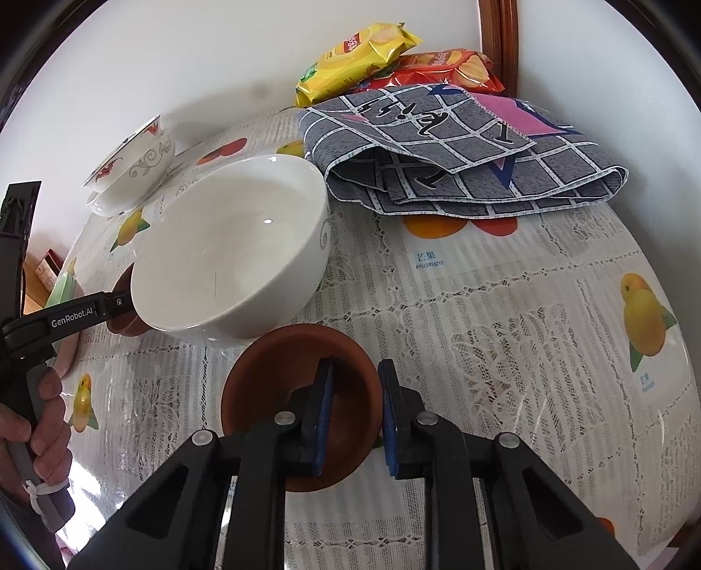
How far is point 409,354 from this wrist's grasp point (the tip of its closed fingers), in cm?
2.7

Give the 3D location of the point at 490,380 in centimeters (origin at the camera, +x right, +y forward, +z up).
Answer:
(6.5, 11.5, -3.9)

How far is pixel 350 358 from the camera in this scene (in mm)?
105

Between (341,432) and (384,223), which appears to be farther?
(384,223)

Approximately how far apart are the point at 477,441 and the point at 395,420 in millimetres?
27

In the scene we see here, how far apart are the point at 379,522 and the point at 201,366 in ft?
0.444

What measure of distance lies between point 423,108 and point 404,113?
0.021 metres

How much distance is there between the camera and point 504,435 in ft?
0.214

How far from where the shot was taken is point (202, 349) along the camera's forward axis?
0.154 metres

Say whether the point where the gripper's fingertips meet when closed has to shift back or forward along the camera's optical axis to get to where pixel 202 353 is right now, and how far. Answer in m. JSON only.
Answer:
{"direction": "forward", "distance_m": 0.023}

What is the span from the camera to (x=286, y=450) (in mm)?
66

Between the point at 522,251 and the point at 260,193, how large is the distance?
173mm

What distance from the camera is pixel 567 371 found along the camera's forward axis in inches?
4.22

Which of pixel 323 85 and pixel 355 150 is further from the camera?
pixel 323 85

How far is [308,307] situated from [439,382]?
0.084m

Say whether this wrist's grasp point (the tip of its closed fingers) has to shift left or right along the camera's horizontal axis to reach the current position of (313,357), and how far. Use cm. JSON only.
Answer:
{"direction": "left", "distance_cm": 2.0}

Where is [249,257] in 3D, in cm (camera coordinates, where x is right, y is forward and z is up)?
(-7.0, 16.7, 2.7)

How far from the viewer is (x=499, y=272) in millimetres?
144

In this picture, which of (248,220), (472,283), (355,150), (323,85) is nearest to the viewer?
(355,150)

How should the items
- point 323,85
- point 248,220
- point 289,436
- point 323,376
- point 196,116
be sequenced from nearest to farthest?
point 289,436 → point 323,376 → point 248,220 → point 323,85 → point 196,116

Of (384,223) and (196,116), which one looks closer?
(384,223)

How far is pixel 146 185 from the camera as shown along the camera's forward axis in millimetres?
284

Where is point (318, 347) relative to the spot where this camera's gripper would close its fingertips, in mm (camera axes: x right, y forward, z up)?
(-17, -17, 16)

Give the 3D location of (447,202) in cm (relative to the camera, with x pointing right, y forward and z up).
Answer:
(5.8, 15.9, 6.2)

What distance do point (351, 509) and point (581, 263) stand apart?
20.2 centimetres

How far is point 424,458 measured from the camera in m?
0.064

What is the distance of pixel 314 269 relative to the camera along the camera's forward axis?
0.374 ft
